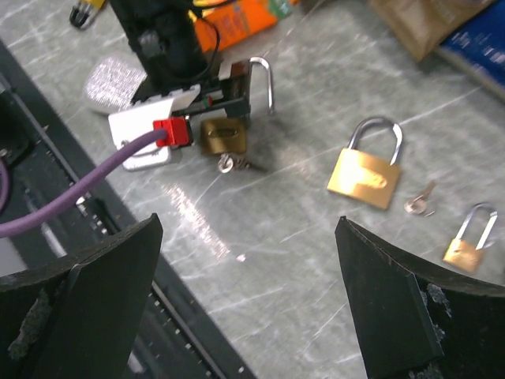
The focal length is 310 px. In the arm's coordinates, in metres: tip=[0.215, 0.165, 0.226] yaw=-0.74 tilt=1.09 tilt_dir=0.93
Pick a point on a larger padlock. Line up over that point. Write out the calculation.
Larger padlock: pixel (364, 178)
Going straight down, the gripper lands at: (291, 242)
Gap right in the picture ~ 0.083 m
Gap up in the picture ~ 0.068 m
Picture right, in the arm's axes = (cos(yaw), sin(yaw)) = (cos(-0.74), sin(-0.74)) = (0.738, -0.674)
Picture up, in the arm's axes = (-sin(yaw), cos(yaw)) = (0.674, 0.738)
Move = gap right * picture right + gap up * picture up = 0.083 * (0.738, -0.674) + 0.068 * (0.674, 0.738) = (0.107, -0.006) m
New position = tip + move = (0.215, 0.165) + (0.107, -0.006) = (0.322, 0.159) m
Length of the move = sqrt(0.107**2 + (-0.006)**2) = 0.107 m
Already lined up (within 0.02 m)? 0.107 >= 0.02, so no
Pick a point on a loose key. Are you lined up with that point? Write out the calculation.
Loose key: pixel (418, 204)
Going straight down, the gripper lands at: (291, 242)
Gap right in the picture ~ 0.140 m
Gap up in the picture ~ 0.040 m
Picture right, in the arm's axes = (cos(yaw), sin(yaw)) = (cos(-0.74), sin(-0.74)) = (0.738, -0.674)
Picture up, in the arm's axes = (-sin(yaw), cos(yaw)) = (0.674, 0.738)
Move = gap right * picture right + gap up * picture up = 0.140 * (0.738, -0.674) + 0.040 * (0.674, 0.738) = (0.130, -0.065) m
New position = tip + move = (0.215, 0.165) + (0.130, -0.065) = (0.345, 0.100) m
Length of the move = sqrt(0.130**2 + (-0.065)**2) = 0.145 m
Lined up (within 0.02 m)? 0.145 >= 0.02, so no
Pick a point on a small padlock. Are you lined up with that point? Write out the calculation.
Small padlock: pixel (465, 244)
Going straight down, the gripper lands at: (291, 242)
Gap right in the picture ~ 0.180 m
Gap up in the picture ~ -0.004 m
Picture right, in the arm's axes = (cos(yaw), sin(yaw)) = (cos(-0.74), sin(-0.74)) = (0.738, -0.674)
Picture up, in the arm's axes = (-sin(yaw), cos(yaw)) = (0.674, 0.738)
Move = gap right * picture right + gap up * picture up = 0.180 * (0.738, -0.674) + (-0.004) * (0.674, 0.738) = (0.130, -0.124) m
New position = tip + move = (0.215, 0.165) + (0.130, -0.124) = (0.345, 0.041) m
Length of the move = sqrt(0.130**2 + (-0.124)**2) = 0.180 m
Lined up (within 0.02 m)? 0.180 >= 0.02, so no
